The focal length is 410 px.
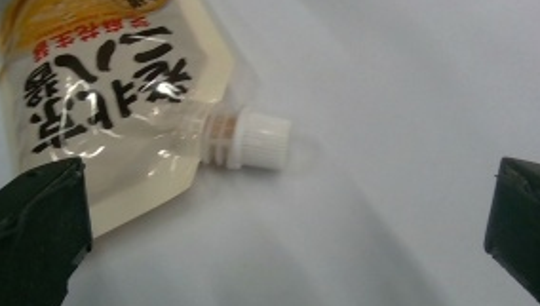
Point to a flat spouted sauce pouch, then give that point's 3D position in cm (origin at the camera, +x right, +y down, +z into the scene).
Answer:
(84,54), at (-6.8, -3.6, 14.8)

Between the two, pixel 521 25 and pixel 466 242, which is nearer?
pixel 466 242

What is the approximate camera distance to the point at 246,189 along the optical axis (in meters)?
0.15

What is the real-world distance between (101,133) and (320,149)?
76 millimetres

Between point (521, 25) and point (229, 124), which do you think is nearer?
point (229, 124)

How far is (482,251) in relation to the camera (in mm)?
135

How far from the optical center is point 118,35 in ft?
0.50

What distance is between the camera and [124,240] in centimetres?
13.9

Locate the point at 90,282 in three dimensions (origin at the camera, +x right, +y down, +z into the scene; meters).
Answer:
(-0.059, 0.042, 0.133)

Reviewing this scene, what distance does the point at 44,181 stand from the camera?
2.94 inches

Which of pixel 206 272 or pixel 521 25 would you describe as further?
pixel 521 25

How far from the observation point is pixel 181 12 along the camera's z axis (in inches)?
6.70

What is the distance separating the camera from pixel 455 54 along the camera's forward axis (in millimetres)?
168

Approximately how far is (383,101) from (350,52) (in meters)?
0.03

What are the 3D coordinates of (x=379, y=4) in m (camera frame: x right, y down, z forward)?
(0.047, -0.065, 0.181)

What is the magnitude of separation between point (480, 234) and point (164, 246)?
0.340 ft

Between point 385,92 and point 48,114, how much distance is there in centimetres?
12.3

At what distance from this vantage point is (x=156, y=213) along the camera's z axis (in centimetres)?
14.2
